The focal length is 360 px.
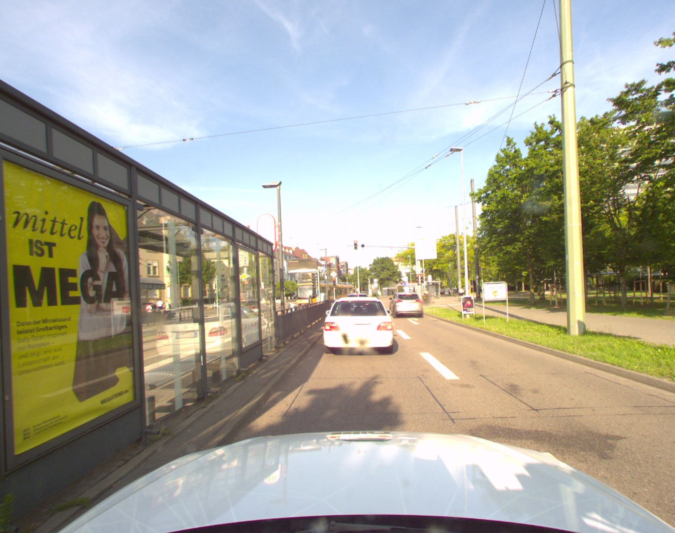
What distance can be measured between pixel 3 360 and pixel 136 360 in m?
1.26

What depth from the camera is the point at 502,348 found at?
369 inches

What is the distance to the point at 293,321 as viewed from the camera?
11.4 meters

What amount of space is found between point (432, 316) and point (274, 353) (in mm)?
16038

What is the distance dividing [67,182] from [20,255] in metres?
0.62

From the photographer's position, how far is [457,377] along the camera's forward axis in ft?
20.9

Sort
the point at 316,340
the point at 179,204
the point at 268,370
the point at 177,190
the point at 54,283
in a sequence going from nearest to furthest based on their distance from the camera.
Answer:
1. the point at 54,283
2. the point at 179,204
3. the point at 177,190
4. the point at 268,370
5. the point at 316,340

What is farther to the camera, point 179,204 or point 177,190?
point 177,190

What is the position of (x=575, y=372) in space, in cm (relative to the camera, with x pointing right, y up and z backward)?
(446, -195, -646)

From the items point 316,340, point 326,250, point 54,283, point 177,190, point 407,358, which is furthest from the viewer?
point 326,250

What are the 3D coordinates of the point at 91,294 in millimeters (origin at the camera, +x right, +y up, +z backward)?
(-1883, -222, -2915)

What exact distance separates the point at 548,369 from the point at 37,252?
770cm

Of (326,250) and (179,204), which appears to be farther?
(326,250)

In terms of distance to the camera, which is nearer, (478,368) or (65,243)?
(65,243)

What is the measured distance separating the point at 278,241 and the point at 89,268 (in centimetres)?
803

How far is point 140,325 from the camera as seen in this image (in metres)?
3.42

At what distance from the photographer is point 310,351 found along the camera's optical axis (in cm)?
987

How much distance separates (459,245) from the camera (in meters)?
54.7

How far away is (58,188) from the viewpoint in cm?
270

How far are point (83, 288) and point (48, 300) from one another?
1.08 ft

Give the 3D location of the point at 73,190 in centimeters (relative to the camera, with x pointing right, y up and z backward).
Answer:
(-192, 54, -283)

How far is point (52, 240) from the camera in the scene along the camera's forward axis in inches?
103

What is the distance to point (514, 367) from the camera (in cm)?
703
